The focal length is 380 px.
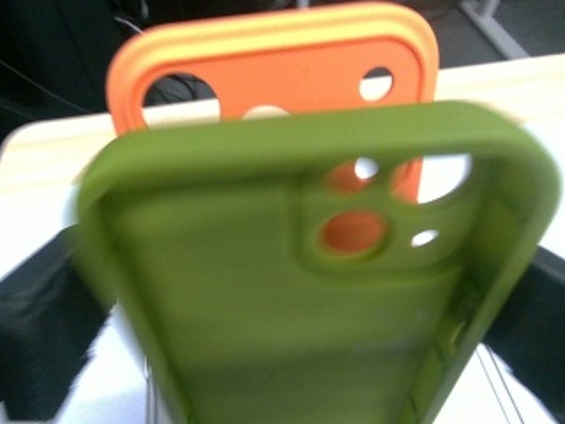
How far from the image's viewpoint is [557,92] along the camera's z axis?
0.330 meters

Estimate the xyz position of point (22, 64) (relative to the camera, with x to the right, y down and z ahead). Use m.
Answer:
(-0.729, -0.414, 1.006)

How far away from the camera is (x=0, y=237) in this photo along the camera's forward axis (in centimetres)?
22.5

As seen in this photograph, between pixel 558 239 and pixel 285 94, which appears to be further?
pixel 558 239

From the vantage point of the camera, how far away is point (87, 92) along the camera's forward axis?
1.128 metres

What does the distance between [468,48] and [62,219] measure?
165.3cm

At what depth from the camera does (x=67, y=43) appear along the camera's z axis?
3.302 ft

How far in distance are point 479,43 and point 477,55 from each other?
0.259 feet

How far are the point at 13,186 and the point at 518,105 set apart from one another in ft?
1.312

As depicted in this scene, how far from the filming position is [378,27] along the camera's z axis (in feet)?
0.271

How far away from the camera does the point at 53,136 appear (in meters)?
0.302

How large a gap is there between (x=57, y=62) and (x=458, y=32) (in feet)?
4.792

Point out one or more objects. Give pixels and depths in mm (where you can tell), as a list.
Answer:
- orange phone case [272,76]: 86 mm
- green phone case [316,292]

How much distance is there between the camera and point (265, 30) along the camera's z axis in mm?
81

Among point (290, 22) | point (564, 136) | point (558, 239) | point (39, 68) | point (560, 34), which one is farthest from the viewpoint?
point (560, 34)

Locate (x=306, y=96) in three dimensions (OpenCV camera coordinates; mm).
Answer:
(5, -27, 90)

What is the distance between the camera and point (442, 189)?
0.812 feet

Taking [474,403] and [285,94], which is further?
[474,403]
